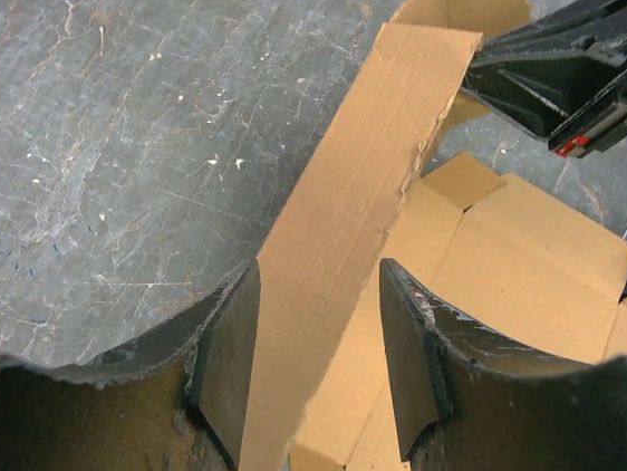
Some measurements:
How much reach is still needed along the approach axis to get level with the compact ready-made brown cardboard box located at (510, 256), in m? approx. 0.154 m
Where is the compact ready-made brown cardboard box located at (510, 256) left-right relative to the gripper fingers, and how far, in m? right by 0.189 m
